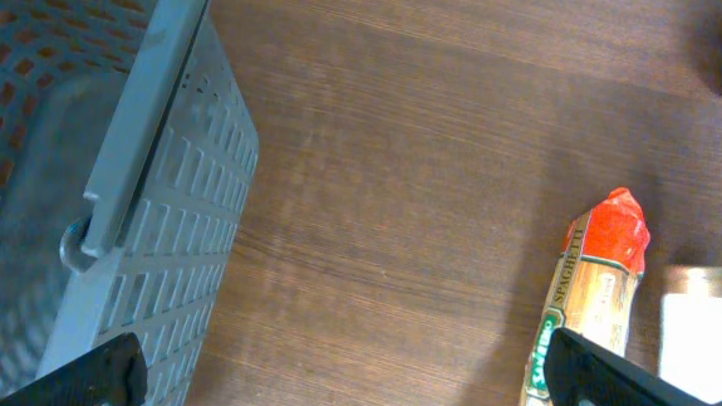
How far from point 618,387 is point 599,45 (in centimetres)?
47.1

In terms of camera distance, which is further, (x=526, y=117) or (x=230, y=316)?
(x=526, y=117)

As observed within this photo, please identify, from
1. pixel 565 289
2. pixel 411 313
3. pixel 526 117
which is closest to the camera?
pixel 565 289

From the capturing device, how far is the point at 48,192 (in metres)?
0.40

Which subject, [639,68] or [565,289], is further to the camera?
[639,68]

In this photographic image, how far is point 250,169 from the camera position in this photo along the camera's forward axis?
0.40 meters

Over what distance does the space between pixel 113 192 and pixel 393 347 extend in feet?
1.05

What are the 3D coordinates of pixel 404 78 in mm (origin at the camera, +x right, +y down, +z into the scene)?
(46, -133, 441)

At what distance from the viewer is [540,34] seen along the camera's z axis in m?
0.45

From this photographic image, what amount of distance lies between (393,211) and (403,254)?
0.04 metres

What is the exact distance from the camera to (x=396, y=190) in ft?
1.39

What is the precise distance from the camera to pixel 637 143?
0.43 metres

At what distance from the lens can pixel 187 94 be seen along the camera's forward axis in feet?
0.67

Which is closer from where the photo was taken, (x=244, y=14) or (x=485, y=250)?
(x=485, y=250)

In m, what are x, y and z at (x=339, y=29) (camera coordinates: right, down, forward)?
(-0.024, -0.190, 0.450)

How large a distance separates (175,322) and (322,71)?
0.960 feet

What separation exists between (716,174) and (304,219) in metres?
0.42

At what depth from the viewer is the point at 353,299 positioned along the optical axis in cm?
40.6

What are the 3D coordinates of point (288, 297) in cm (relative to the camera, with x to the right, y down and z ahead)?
(-7.4, 9.5, 40.7)

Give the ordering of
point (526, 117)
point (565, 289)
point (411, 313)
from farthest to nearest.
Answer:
point (526, 117)
point (411, 313)
point (565, 289)

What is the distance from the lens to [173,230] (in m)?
0.23

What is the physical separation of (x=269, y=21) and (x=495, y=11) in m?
0.25

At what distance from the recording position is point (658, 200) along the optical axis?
418 millimetres
